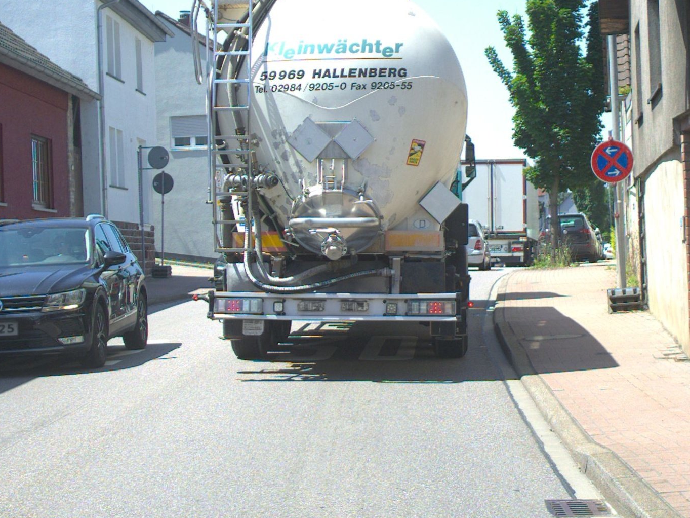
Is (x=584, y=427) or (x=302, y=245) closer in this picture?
(x=584, y=427)

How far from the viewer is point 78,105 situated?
3731cm

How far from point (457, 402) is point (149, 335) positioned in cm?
739

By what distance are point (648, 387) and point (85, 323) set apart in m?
6.13

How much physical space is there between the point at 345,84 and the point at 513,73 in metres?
30.7

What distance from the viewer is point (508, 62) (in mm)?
45729

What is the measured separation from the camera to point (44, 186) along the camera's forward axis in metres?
33.9

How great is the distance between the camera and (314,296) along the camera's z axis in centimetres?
1558

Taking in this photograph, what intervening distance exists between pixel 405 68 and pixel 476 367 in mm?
3458

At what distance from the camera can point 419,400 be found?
14.6 metres

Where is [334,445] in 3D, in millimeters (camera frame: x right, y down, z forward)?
(-69, 1246, 11673)

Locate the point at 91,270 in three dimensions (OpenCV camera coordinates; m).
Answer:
(-2.70, 0.13, 18.48)

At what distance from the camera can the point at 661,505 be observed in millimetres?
8449

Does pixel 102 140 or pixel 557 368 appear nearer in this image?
pixel 557 368

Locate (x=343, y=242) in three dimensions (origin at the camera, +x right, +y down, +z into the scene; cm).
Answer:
(-1, -15, 1554)

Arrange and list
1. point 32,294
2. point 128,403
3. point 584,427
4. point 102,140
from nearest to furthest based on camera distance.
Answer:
point 584,427 → point 128,403 → point 32,294 → point 102,140

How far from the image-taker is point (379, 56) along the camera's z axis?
15.6 metres

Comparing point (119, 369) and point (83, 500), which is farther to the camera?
point (119, 369)

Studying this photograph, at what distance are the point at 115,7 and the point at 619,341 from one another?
25.7m

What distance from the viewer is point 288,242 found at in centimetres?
1634

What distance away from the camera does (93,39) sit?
136ft

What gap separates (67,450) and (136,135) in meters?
34.2

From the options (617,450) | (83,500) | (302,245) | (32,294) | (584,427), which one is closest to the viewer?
(83,500)
